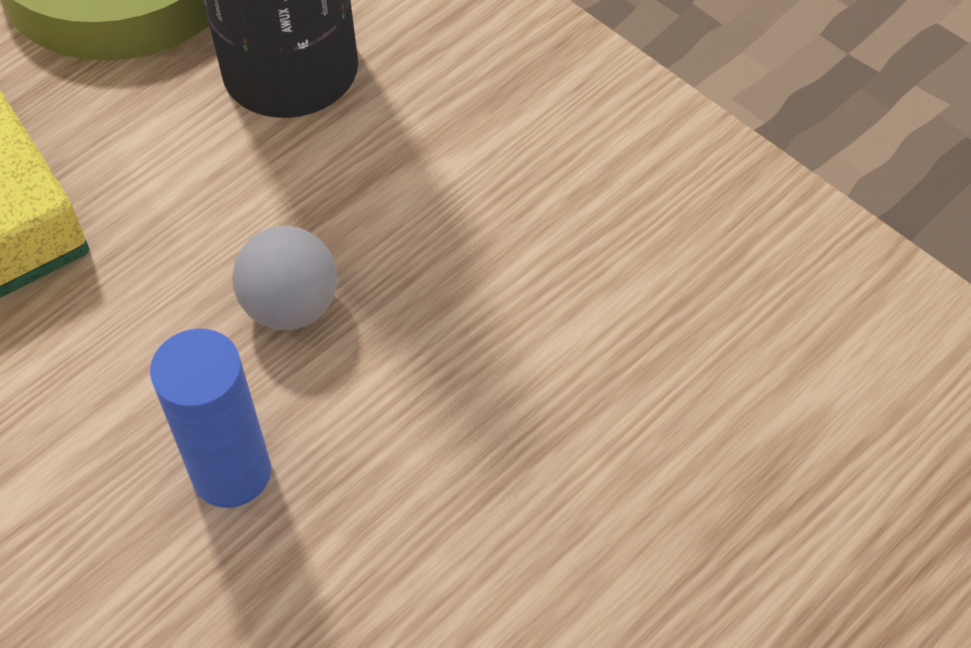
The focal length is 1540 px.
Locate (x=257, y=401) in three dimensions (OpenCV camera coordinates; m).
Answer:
(-0.086, 0.029, 0.583)

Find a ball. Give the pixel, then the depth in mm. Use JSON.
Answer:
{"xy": [284, 278], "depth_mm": 569}

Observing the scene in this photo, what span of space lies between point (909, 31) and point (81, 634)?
1510mm

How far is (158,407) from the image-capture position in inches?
22.92

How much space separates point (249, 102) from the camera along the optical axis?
2.149 ft

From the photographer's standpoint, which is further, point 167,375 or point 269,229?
point 269,229

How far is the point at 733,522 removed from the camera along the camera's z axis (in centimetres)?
55.3

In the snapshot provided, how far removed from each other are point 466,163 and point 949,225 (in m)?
1.15

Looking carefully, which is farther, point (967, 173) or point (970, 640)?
point (967, 173)

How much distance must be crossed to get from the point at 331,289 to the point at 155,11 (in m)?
0.17

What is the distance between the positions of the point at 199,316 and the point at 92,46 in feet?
0.48

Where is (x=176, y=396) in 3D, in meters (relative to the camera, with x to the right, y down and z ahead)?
(-0.100, 0.023, 0.498)

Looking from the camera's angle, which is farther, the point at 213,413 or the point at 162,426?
the point at 162,426

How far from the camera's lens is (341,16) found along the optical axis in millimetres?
631

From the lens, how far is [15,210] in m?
0.59

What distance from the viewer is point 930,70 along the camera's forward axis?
1.79 m

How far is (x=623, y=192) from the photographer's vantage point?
0.63 meters

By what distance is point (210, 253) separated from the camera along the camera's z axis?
0.62 meters
